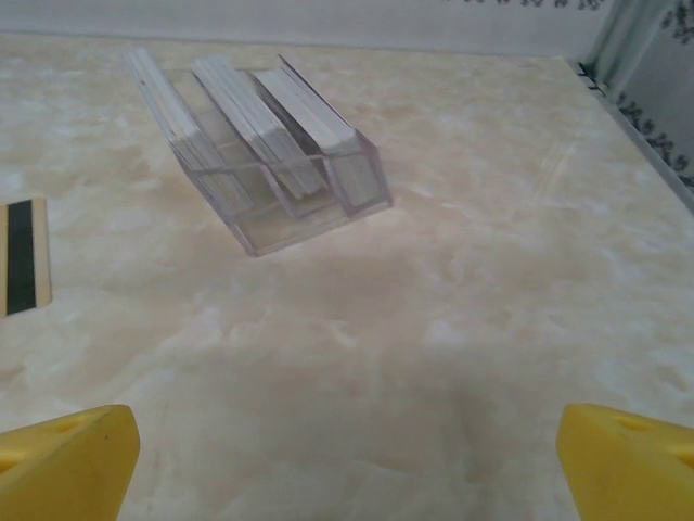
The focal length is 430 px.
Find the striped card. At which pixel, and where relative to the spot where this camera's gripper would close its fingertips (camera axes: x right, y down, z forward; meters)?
[23,256], offset (-0.173, -0.040, 0.131)

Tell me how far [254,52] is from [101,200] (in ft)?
0.73

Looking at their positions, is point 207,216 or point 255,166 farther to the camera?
point 207,216

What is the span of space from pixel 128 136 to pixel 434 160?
0.22 m

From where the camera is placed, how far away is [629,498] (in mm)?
72

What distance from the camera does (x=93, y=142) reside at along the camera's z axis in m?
0.29

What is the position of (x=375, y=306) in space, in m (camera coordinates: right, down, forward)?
(0.015, 0.021, 0.218)

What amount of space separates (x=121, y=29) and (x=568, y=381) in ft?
1.57

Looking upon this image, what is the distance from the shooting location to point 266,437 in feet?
0.56

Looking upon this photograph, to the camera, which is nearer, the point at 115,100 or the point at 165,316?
the point at 165,316

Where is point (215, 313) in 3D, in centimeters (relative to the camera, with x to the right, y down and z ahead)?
(-6.5, 2.4, 20.9)

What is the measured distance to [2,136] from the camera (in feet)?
0.95

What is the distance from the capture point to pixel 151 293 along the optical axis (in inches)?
8.45

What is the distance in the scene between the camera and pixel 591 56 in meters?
0.47

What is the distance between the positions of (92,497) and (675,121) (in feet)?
1.64

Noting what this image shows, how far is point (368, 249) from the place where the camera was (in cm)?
24.4

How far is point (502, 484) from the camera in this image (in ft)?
0.55

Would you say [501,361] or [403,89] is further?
[403,89]
